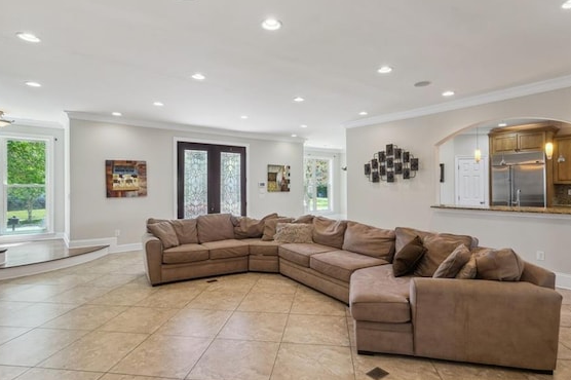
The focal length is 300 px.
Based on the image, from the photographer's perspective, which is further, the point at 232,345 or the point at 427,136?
the point at 427,136

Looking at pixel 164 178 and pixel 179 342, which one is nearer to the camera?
pixel 179 342

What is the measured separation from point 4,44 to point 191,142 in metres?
4.23

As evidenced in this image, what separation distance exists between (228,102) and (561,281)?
17.8 ft

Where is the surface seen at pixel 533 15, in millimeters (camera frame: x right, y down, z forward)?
(2009, -1411, 2344)

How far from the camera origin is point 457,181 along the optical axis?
25.5 feet

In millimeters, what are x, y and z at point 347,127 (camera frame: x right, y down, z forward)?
(1400, -1404, 6650)

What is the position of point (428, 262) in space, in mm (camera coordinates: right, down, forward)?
(1436, 722, 2981)

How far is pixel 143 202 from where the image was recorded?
21.4 feet

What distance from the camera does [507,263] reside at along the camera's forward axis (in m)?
2.32

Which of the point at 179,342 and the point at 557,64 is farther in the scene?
the point at 557,64

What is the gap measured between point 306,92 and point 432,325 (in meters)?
3.37

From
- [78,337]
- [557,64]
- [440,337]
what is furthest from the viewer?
[557,64]

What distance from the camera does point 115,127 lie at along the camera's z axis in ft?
20.2

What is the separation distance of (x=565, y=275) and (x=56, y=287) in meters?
6.84

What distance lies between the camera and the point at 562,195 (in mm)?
6350

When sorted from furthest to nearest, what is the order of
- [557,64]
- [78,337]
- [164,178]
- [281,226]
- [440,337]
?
[164,178] → [281,226] → [557,64] → [78,337] → [440,337]

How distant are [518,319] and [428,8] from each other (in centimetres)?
242

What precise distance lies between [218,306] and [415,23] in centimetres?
347

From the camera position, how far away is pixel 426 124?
5.28 meters

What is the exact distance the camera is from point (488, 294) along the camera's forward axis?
2.22 metres

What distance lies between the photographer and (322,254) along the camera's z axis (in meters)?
3.97

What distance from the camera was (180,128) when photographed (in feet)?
22.6
